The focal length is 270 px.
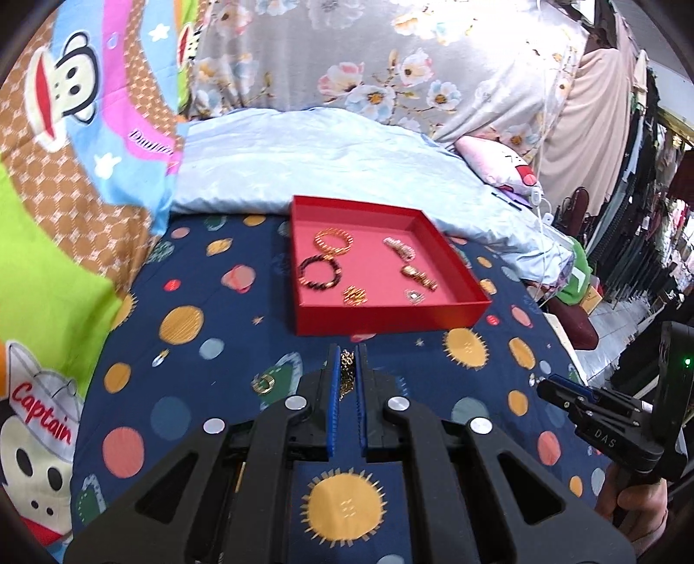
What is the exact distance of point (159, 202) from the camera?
0.315 metres

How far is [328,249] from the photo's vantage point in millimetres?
384

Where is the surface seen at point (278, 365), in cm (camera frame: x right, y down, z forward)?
(-6.6, 8.0, 24.1)

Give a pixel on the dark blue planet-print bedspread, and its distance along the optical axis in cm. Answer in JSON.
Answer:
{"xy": [195, 338], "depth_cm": 23.7}

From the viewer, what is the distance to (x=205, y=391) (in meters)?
0.200

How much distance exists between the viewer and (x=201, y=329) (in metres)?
0.247

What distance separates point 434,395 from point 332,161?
56.4 cm

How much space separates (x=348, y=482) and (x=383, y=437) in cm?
16.1

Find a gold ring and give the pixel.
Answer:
(263, 384)

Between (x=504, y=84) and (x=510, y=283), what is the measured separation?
109.6 cm

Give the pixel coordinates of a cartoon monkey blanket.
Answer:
(57,182)

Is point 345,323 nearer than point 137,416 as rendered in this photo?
No

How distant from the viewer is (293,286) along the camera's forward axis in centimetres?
32.3

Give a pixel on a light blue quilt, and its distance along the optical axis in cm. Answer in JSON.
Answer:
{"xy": [325, 161], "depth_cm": 59.7}

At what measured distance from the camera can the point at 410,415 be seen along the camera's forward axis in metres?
0.066

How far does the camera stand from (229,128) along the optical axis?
0.695m

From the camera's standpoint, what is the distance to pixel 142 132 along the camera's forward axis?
358 millimetres

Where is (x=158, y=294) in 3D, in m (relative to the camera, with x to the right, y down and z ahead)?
(-0.228, 0.016, 0.263)

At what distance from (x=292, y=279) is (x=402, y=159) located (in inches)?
27.46

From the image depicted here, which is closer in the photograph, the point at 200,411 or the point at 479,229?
the point at 200,411

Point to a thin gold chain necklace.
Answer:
[346, 369]

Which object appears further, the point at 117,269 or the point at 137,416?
the point at 117,269

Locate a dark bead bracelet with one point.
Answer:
[321, 272]
